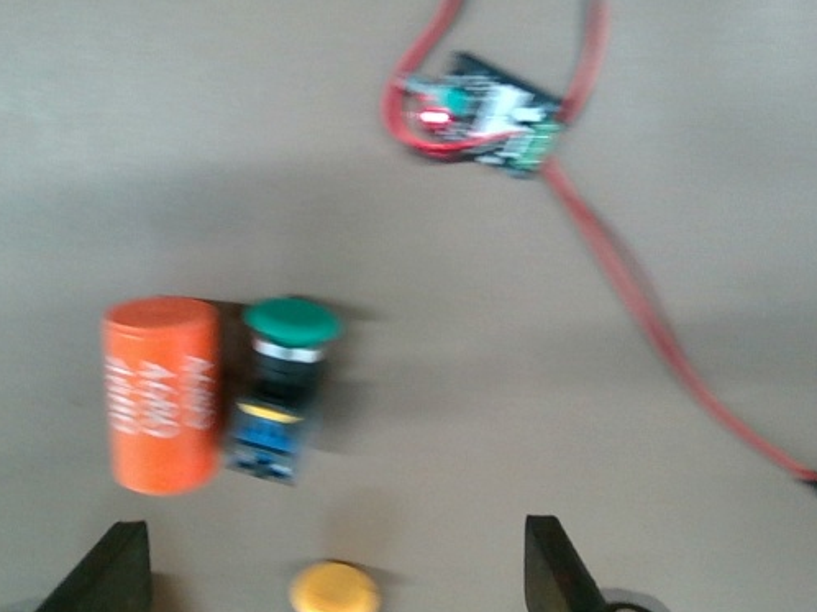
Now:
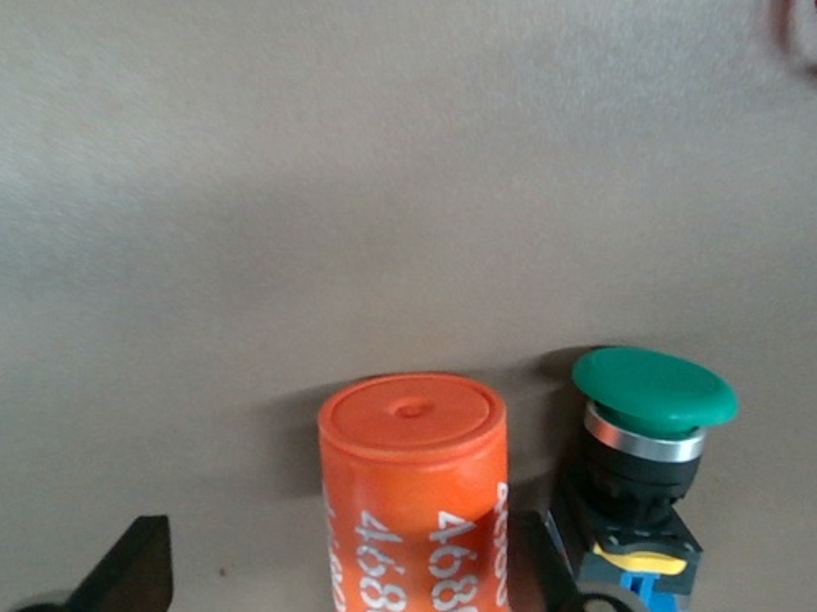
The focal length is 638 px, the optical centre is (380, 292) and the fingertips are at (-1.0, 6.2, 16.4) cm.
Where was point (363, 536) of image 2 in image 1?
[117, 372]
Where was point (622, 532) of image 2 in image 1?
[260, 397]
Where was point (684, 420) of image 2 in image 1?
[298, 338]
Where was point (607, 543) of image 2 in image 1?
[250, 401]
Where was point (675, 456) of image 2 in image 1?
[291, 357]
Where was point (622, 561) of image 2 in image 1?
[249, 409]
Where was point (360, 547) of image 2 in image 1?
[115, 378]
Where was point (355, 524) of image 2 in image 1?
[112, 365]
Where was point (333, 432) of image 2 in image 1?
[113, 317]
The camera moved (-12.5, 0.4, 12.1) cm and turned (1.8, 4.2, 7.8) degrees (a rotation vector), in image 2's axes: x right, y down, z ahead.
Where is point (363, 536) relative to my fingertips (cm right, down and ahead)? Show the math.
Match in image 1: (117, 372)
Lens distortion: small
With the camera's turn undone = (117, 372) rotated by (-1.8, -4.2, -7.8) degrees = (74, 435)
Shift in x = 74 - 363 = -289 px
Pixels from centre = 74 - 380 = -306 px
Depth = (focal length × move right - pixels from centre × move ahead) / shift = (638 × (-12.5) - (-306) × 12.1) / (-289) = (-7975 - (-3702.6)) / (-289) = -4272.4 / (-289) = 14.8 cm
Right of the camera = (x - centre x) × depth / focal length = (363 - 380) × 14.8 / 638 = -0.4 cm
Down from the camera = (y - centre y) × depth / focal length = (536 - 292) × 14.8 / 638 = 5.7 cm
Offset = (right, down, depth) - fingertips = (-0.4, 5.7, 14.8) - (-1.0, 6.2, 16.4) = (0.6, -0.5, -1.6) cm
Would closing now pinch that exact spot? yes
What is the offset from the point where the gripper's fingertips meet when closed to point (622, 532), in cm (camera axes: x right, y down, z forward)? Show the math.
Match in image 1: (260, 397)
Lens distortion: small
With the camera's turn undone = (260, 397) rotated by (-1.8, -4.2, -7.8) degrees = (227, 438)
Shift in x = 227 - 622 = -395 px
Pixels from centre = 227 - 380 = -153 px
Depth = (focal length × move right - pixels from centre × move ahead) / shift = (638 × (-12.5) - (-153) × 12.1) / (-395) = (-7975 - (-1851.3)) / (-395) = -6123.7 / (-395) = 15.5 cm
Right of the camera = (x - centre x) × depth / focal length = (622 - 380) × 15.5 / 638 = 5.9 cm
Down from the camera = (y - centre y) × depth / focal length = (532 - 292) × 15.5 / 638 = 5.8 cm
Offset = (right, down, depth) - fingertips = (5.9, 5.8, 15.5) - (-1.0, 6.2, 16.4) = (6.9, -0.4, -0.9) cm
Would closing now pinch that exact spot? no
